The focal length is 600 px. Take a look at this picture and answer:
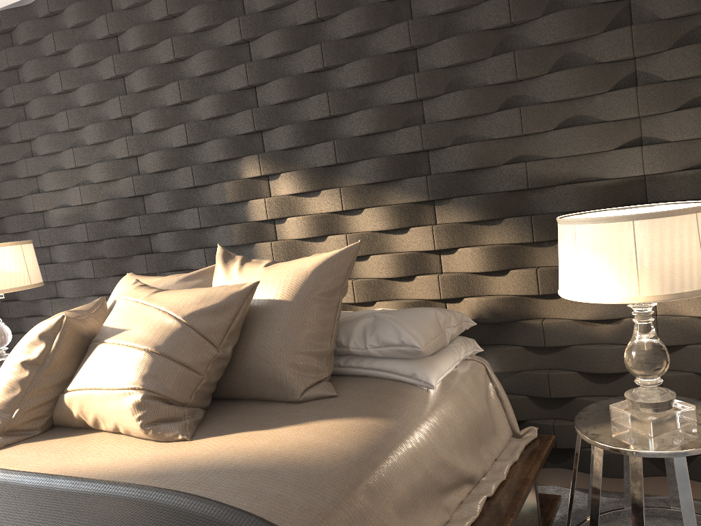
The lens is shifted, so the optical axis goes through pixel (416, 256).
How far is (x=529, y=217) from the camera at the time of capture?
2229mm

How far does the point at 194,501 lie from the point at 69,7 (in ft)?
9.31

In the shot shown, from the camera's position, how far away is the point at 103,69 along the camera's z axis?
120 inches

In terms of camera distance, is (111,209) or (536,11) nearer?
(536,11)

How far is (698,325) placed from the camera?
2066 mm

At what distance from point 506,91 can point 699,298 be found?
3.28 feet

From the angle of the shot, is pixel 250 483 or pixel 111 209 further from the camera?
pixel 111 209

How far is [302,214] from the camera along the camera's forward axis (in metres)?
2.68

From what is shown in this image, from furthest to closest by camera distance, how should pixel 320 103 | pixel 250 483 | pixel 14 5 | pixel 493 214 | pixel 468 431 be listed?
pixel 14 5, pixel 320 103, pixel 493 214, pixel 468 431, pixel 250 483

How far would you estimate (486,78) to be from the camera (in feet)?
7.38

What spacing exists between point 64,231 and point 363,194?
1926mm

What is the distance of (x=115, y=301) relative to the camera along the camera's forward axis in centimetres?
232

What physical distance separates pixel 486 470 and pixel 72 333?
1.37m

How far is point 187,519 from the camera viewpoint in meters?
1.21

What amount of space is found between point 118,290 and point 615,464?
2.02 meters

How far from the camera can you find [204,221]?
2.88 m

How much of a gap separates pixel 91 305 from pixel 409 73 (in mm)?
1493

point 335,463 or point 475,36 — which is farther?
point 475,36

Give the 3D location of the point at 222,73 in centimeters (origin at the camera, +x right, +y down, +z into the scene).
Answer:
(-89, -84, 276)

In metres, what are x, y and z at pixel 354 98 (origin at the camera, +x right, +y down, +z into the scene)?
(-0.25, -0.65, 2.48)

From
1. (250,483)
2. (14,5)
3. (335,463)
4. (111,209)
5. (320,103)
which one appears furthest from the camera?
(14,5)

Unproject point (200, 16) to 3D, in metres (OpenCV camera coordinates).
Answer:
(-0.98, -1.09, 2.72)

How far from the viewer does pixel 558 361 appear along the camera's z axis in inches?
90.4
